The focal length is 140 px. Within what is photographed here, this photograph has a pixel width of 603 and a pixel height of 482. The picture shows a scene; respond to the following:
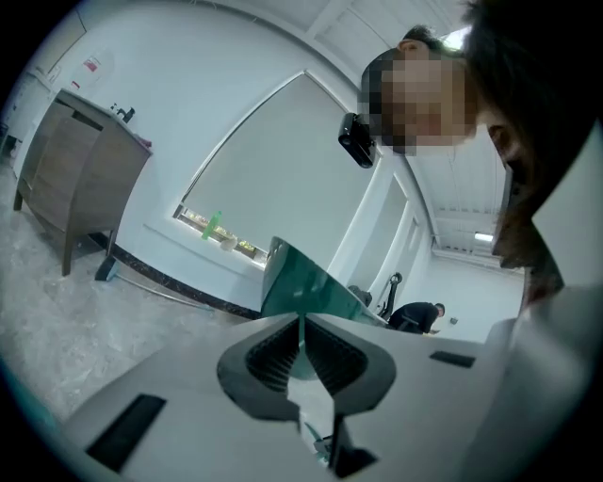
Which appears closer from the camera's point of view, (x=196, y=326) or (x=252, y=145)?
(x=196, y=326)

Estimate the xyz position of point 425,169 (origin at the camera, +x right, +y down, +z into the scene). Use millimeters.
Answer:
(2197, -1279, 1873)

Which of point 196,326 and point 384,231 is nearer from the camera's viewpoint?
point 196,326

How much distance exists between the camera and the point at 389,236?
2098mm

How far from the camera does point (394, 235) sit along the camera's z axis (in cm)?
217.0

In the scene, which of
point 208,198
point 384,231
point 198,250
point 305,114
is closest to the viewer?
point 198,250

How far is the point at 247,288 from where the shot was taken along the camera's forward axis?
3.500ft

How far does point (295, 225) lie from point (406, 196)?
7.536 feet

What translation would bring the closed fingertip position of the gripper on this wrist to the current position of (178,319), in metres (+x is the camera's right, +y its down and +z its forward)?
(-0.727, 0.404, 0.513)

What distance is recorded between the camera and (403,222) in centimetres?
219.6

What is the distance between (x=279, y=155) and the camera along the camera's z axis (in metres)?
1.190

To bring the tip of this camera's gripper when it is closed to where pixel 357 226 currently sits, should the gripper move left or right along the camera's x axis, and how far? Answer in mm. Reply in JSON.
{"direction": "right", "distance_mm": 684}

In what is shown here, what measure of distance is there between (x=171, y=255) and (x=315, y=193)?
1357 mm

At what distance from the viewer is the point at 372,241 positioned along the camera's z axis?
1911 millimetres

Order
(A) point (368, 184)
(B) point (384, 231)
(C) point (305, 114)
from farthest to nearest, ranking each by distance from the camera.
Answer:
1. (B) point (384, 231)
2. (A) point (368, 184)
3. (C) point (305, 114)

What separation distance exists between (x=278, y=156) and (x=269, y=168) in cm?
14.3

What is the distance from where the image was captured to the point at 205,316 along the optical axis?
2.650 feet

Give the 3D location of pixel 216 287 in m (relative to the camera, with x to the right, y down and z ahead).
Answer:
(-0.636, 0.343, 0.958)

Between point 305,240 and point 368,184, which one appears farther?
point 368,184

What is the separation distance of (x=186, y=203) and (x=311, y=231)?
1.162m

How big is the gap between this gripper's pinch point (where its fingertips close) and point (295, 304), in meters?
0.552

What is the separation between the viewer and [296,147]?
1241 millimetres

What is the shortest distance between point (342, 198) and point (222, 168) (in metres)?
1.263

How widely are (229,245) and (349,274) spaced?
1.323 m

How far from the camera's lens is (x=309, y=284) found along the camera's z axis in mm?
575

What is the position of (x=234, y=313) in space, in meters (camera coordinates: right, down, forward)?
(-0.544, 0.581, 1.036)

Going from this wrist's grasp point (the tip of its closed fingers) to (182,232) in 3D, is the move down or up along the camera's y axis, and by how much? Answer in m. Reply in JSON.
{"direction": "up", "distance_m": 0.123}
